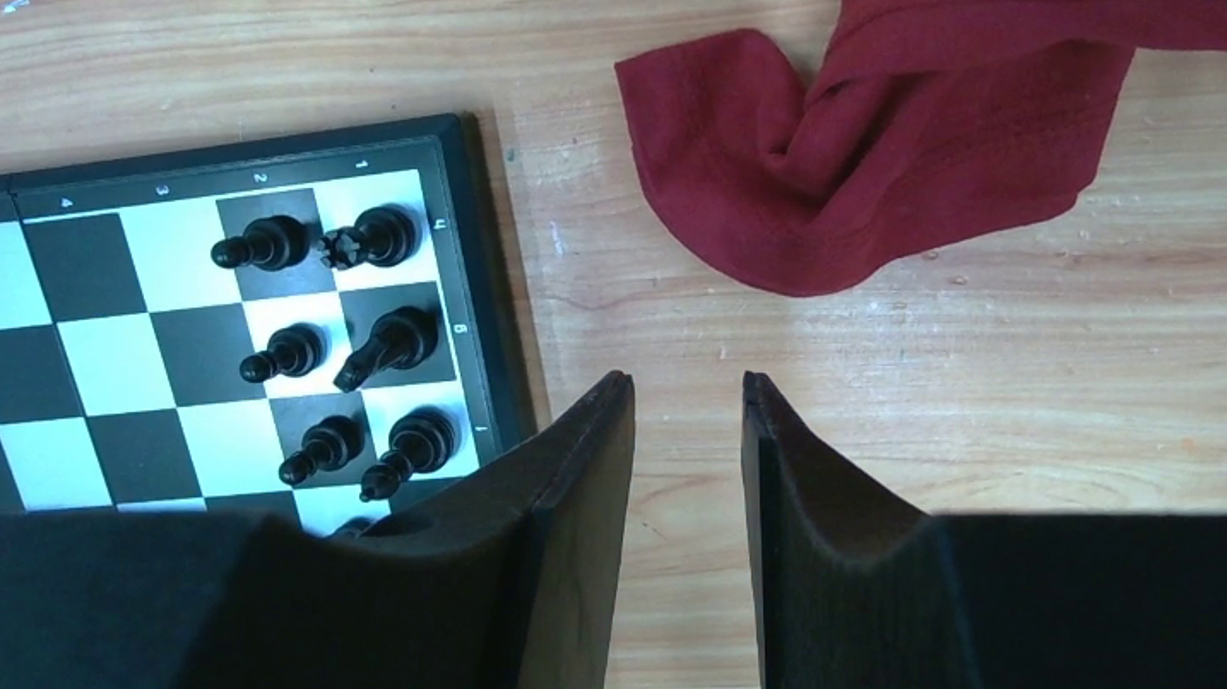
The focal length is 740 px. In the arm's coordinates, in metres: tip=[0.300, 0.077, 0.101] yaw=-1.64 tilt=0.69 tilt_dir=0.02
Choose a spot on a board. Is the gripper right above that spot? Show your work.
Board: at (134, 426)
Where the gripper would land: (717, 309)
Error right in the image ≈ -0.188 m
Error up in the image ≈ -0.039 m
Image right, in the arm's axes = (cos(yaw), sin(yaw)) = (cos(-1.64), sin(-1.64)) = (-0.069, -0.998)
Image up, in the arm's axes = (-sin(yaw), cos(yaw)) = (0.998, -0.069)
Move = error right × image right + error up × image up = -0.188 × (-0.069, -0.998) + (-0.039) × (0.998, -0.069) = (-0.026, 0.190) m
Goal = tip + move = (0.300, 0.077) + (-0.026, 0.190) = (0.274, 0.267) m
Distance to move = √((-0.026)² + 0.190²) = 0.192 m
Lined up (within 0.02 m)? 0.192 ≥ 0.02, so no
